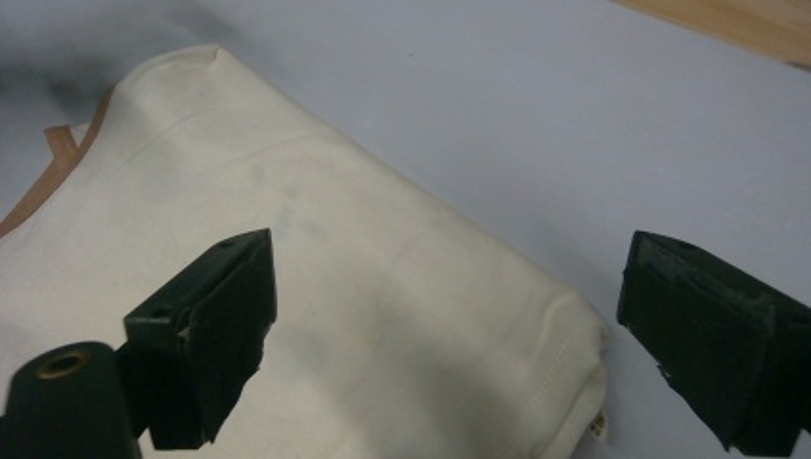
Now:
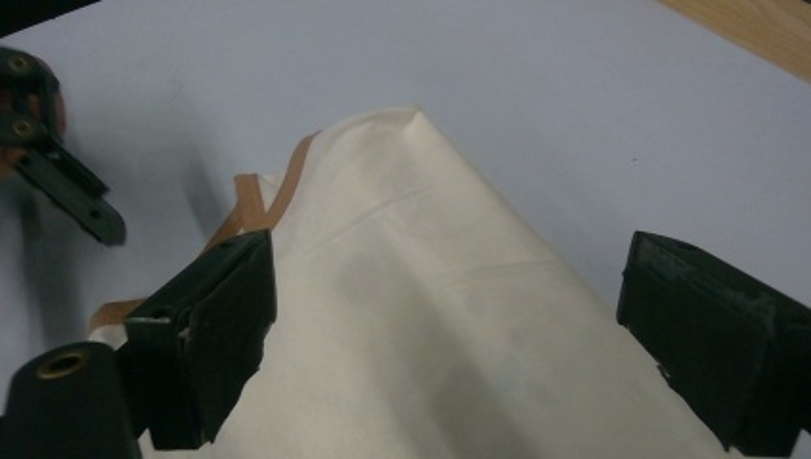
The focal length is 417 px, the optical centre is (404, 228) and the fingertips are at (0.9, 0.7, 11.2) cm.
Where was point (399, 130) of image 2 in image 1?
[204, 67]
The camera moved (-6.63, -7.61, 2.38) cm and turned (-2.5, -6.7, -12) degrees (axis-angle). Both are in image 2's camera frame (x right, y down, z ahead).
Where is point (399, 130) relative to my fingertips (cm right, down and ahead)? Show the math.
In image 1: (204, 67)
Lens distortion: small
Without the rotation = (204, 67) rotated by (2.5, 6.7, 12) degrees = (296, 21)
Parallax in y = 21 − 130 = -109 px
Pixels from centre = 21 − 228 = -207 px
Depth = (focal length × move down − pixels from centre × move ahead) ÷ parallax = (417 × (-7.61) − (-207) × 2.38) ÷ (-109) = (-3173.37 − (-492.66)) ÷ (-109) = -2680.71 ÷ (-109) = 24.6 cm
Right of the camera = (x − centre x) × depth ÷ focal length = (399 − 404) × 24.6 ÷ 417 = -0.3 cm
Down from the camera = (y − centre y) × depth ÷ focal length = (130 − 228) × 24.6 ÷ 417 = -5.8 cm
Offset = (right, down, depth) − fingertips = (-0.3, -5.8, 24.6) − (0.9, 0.7, 11.2) = (-1.2, -6.5, 13.4) cm
Is that point where the fingertips would close? no
